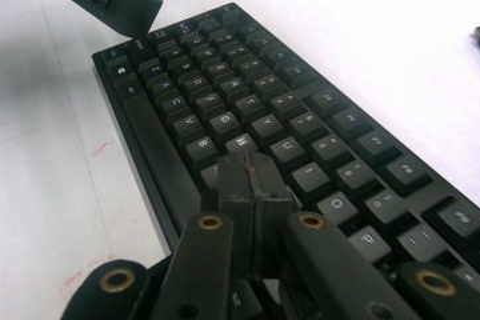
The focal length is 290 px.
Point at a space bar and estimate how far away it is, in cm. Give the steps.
Location: (171, 176)
Endpoints: (149, 168), (178, 155)
Span in pixels = √((178 − 149)² + (168 − 155)²) = 32 px
Actual span ≈ 1.7 cm
Depth = focal length × actual span / span in pixels = 290 × 1.7 / 32 = 15.4 cm
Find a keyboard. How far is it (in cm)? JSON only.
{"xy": [214, 94], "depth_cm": 17.8}
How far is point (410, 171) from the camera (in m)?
0.135
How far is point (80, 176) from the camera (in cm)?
17.4
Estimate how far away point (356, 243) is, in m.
0.118
